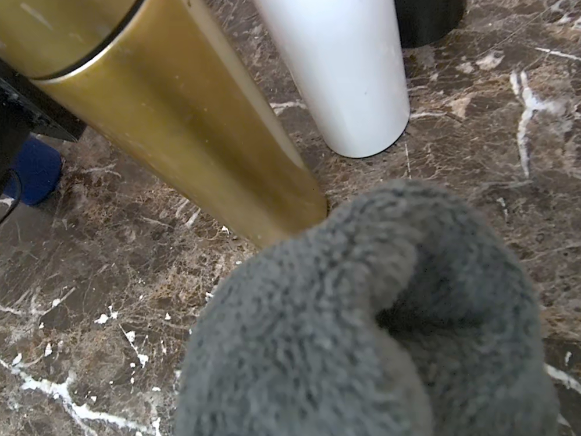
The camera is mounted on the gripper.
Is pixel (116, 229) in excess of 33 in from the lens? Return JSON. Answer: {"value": false}
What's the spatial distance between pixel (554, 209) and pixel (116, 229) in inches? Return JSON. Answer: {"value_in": 13.0}
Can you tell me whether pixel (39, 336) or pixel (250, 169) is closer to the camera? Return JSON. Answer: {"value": "pixel (250, 169)"}
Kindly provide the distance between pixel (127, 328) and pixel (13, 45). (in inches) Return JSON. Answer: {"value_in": 9.7}
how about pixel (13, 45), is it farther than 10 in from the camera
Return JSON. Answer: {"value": false}
